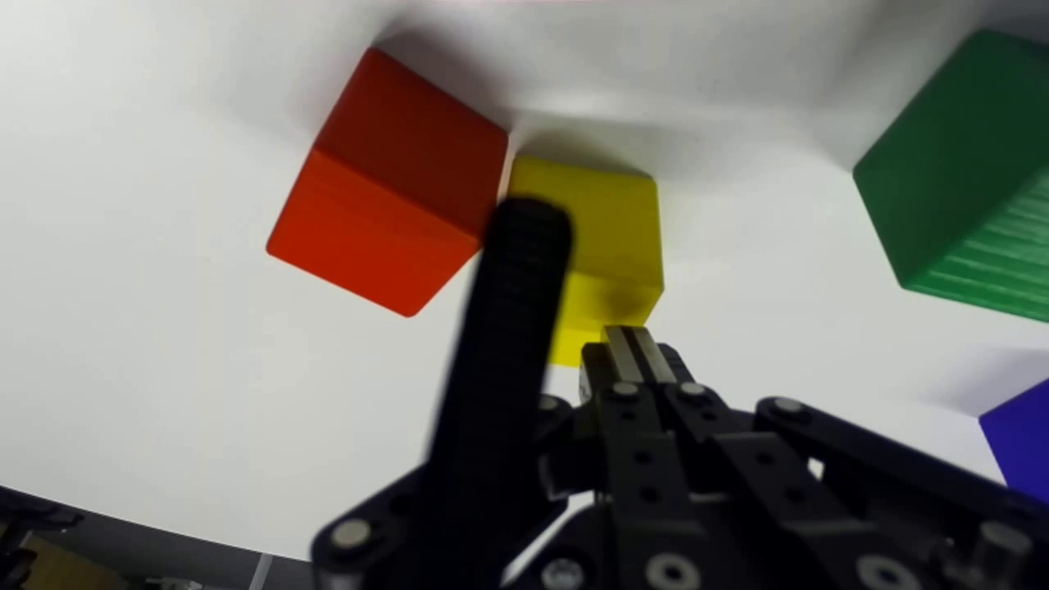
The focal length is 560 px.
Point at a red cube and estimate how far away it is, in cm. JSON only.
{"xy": [376, 179], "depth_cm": 14.4}
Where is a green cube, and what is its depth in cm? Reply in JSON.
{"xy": [958, 164], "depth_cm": 14.0}
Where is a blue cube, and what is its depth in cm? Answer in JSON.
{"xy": [1024, 442], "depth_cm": 26.0}
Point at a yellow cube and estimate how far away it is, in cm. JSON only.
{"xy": [619, 221], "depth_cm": 17.8}
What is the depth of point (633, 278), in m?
0.163
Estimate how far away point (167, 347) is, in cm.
32.7
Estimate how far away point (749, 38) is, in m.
0.154
